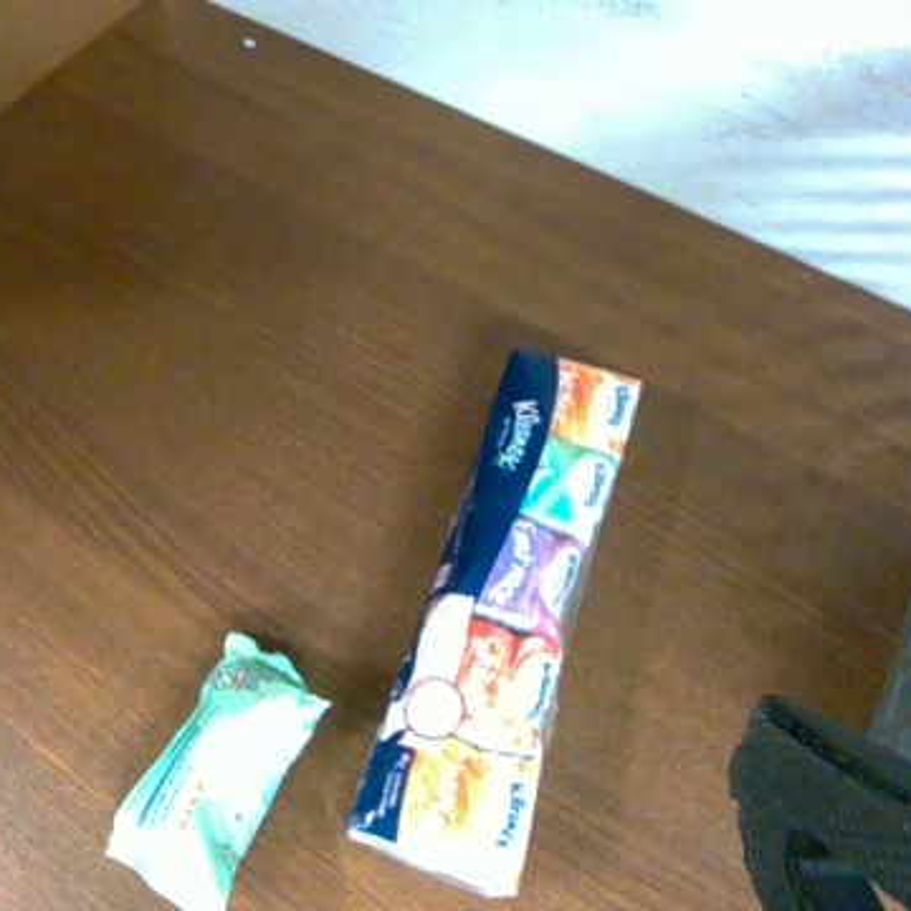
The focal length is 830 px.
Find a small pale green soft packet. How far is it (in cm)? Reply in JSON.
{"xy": [216, 808], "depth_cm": 37.7}
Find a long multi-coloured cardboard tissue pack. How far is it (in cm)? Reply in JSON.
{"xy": [502, 621], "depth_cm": 38.1}
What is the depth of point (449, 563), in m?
0.410
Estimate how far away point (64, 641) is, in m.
0.443
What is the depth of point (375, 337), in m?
0.532
